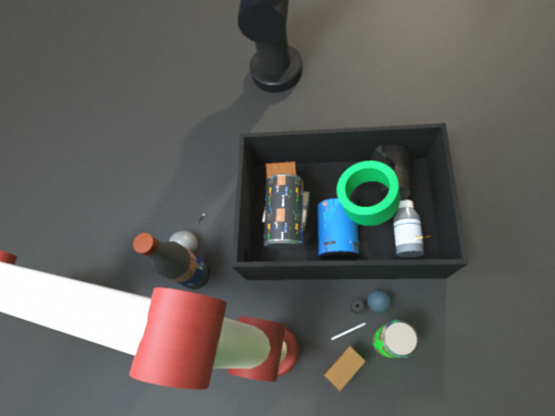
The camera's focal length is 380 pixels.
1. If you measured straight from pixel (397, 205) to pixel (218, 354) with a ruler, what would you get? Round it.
16in or so.
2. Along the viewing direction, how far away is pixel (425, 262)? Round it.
I'd say 23in.
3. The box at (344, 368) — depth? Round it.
It's 24in away.
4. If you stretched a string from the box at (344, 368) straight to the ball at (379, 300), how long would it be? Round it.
Close to 5in.
